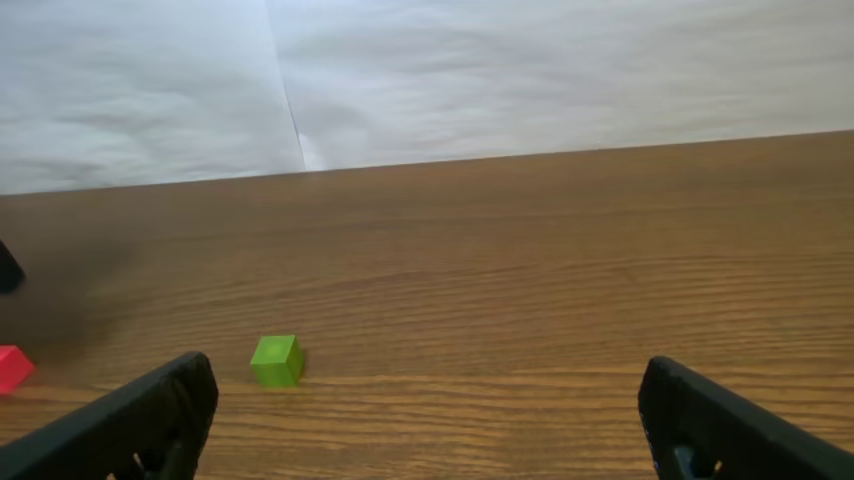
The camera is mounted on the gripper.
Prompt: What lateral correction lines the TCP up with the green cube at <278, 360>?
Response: 11.4 centimetres to the left

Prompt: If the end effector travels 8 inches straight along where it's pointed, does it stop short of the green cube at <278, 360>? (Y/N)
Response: N

